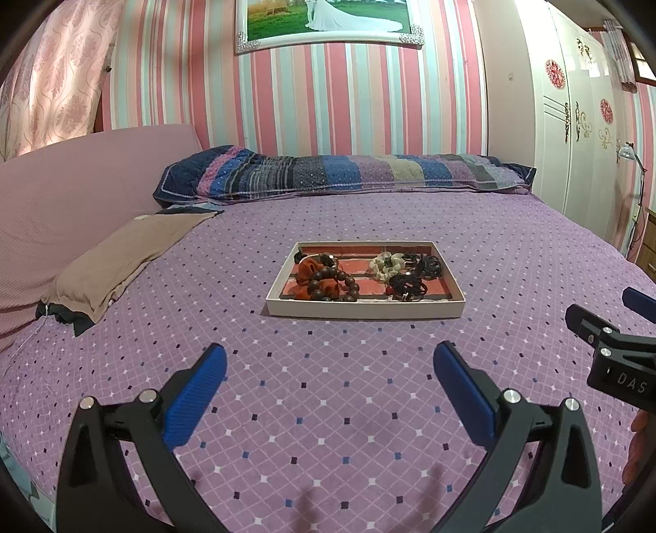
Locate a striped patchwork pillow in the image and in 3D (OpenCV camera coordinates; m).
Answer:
[340, 172], at (0.061, -0.467, 1.167)

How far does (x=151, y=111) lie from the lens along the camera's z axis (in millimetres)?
1100

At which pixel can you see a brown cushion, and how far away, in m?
(119, 258), 0.589 m

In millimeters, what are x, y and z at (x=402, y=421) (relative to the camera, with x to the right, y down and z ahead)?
(83, 172, 239)

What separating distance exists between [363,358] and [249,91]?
1910 millimetres

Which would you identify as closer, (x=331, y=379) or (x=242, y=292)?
(x=331, y=379)

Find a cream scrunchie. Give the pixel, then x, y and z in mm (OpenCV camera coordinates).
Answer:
(386, 265), at (121, -8, 522)

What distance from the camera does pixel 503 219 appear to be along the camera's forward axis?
812mm

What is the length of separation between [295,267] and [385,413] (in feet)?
1.28

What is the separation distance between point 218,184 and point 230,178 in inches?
2.69

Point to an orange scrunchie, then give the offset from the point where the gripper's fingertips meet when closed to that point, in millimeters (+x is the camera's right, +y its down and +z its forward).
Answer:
[308,268], offset (-36, -35, 324)

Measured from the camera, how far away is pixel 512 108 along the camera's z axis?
112.1cm

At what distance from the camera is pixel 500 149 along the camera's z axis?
1416 millimetres

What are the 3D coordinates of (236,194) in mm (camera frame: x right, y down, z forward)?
(-461, -373, 1171)

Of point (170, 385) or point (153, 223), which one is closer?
point (170, 385)

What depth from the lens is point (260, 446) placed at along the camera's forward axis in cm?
22.0

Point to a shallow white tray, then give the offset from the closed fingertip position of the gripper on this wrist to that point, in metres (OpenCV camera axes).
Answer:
(365, 308), offset (0.059, 0.028, 0.264)

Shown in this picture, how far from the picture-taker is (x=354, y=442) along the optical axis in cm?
22.4

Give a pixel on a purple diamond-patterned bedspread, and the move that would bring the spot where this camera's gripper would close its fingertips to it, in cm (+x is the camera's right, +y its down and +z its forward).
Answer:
(328, 410), offset (0.0, 13.0, 13.2)

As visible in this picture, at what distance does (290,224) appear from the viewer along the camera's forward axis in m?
0.84

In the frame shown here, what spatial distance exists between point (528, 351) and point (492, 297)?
153 millimetres

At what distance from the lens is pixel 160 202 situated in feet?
3.74

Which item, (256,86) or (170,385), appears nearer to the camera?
(170,385)
